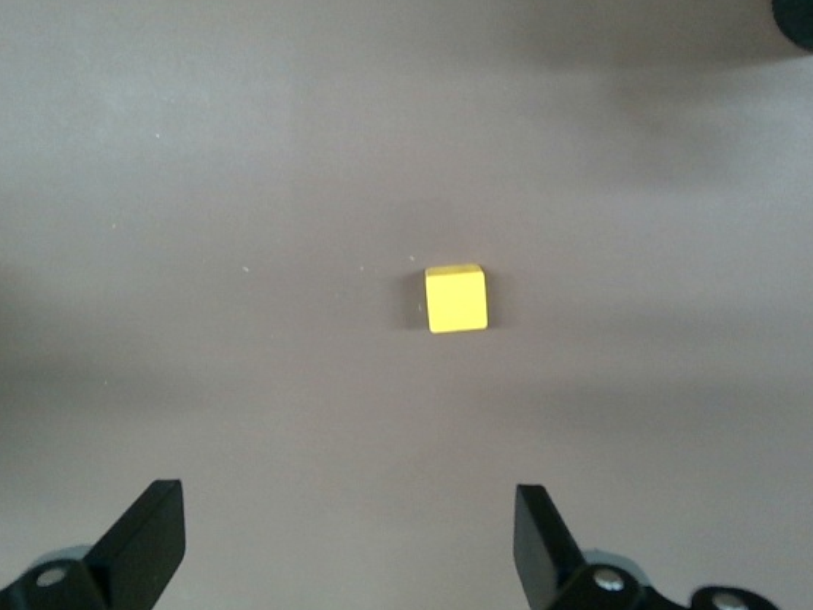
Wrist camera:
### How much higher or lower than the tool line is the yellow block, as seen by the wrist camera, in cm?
Up 3.0 centimeters

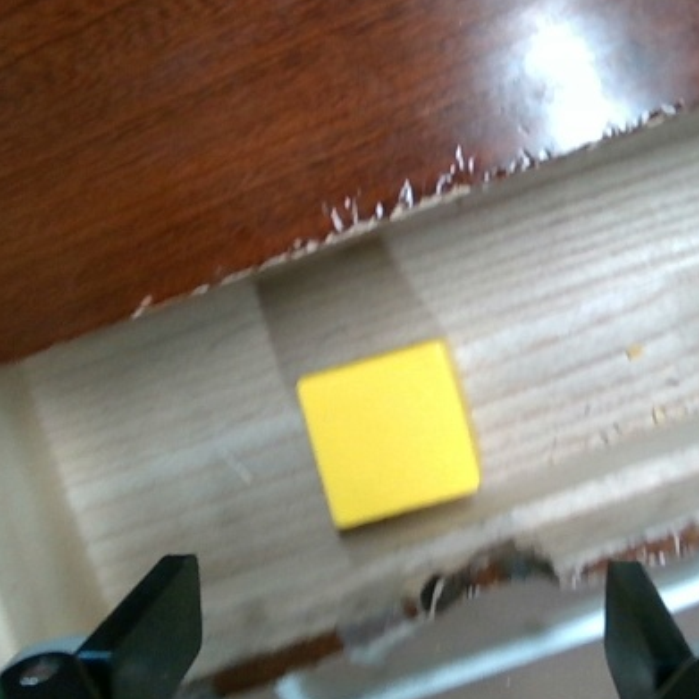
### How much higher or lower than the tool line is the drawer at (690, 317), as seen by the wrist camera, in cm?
Up 5.1 centimeters

